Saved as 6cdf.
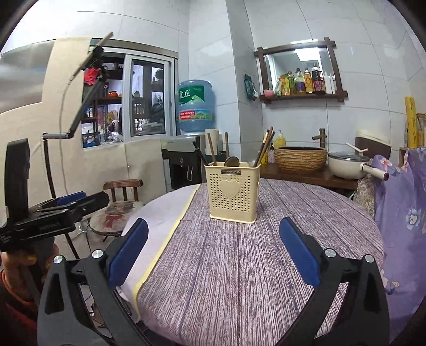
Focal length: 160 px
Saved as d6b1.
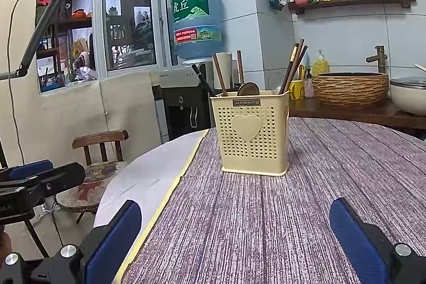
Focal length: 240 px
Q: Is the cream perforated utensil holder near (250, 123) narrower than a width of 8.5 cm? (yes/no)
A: No.
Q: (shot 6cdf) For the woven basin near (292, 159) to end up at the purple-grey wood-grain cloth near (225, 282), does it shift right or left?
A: Left.
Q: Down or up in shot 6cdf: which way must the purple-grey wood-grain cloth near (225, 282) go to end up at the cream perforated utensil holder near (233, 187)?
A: Up.
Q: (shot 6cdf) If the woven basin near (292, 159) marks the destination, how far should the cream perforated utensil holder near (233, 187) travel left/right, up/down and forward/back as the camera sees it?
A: 41.6 cm right / 11.6 cm up / 47.3 cm forward.
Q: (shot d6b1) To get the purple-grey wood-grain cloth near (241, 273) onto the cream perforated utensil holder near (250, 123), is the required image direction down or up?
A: Up.
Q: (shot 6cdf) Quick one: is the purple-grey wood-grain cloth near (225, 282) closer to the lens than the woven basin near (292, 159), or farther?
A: Closer.
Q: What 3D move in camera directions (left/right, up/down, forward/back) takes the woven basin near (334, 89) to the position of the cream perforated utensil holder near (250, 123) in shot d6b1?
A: 39.1 cm left / 16.8 cm down / 48.3 cm back.
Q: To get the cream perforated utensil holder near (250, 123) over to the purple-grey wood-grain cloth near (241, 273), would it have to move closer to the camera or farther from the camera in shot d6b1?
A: Closer.
